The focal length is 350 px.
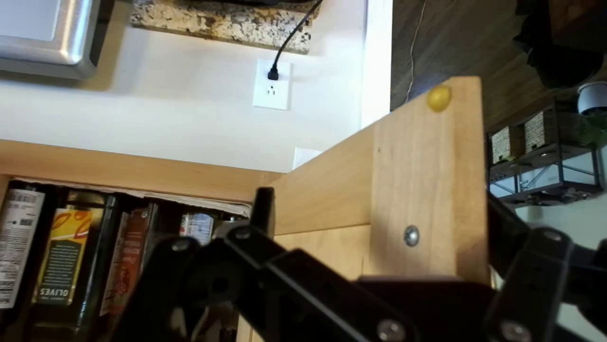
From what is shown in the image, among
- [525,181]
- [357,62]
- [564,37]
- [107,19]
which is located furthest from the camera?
[525,181]

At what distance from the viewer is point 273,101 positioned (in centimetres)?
80.4

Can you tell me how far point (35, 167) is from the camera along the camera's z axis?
40.1 cm

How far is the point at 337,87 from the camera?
32.92 inches

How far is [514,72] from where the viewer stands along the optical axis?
2.652 m

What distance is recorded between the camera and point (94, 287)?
42.2 centimetres

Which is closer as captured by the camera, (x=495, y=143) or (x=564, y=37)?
(x=564, y=37)

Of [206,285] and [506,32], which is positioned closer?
[206,285]

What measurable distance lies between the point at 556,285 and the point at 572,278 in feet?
0.128

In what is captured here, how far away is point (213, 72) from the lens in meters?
0.800

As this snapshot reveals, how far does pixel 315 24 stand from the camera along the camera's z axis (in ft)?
2.842

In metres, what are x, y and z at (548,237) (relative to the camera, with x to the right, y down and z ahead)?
(0.080, 0.021, 0.114)

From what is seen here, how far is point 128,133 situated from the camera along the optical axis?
0.743m

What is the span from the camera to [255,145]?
775 millimetres

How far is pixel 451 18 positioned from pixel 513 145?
1800 mm

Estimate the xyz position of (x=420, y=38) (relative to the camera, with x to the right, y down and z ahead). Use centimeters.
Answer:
(78.6, -91.6, 238.7)

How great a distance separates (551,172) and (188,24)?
3328 mm

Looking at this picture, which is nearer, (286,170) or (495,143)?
(286,170)

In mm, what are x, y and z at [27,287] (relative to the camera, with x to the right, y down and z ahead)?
(-332, 138, 416)

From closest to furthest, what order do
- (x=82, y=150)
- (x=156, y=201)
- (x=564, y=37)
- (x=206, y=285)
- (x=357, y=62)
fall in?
(x=206, y=285) → (x=82, y=150) → (x=156, y=201) → (x=357, y=62) → (x=564, y=37)

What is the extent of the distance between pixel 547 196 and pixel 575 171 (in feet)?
1.124

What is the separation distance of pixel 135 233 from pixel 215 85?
436mm

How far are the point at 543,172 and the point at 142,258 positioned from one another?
11.781 feet
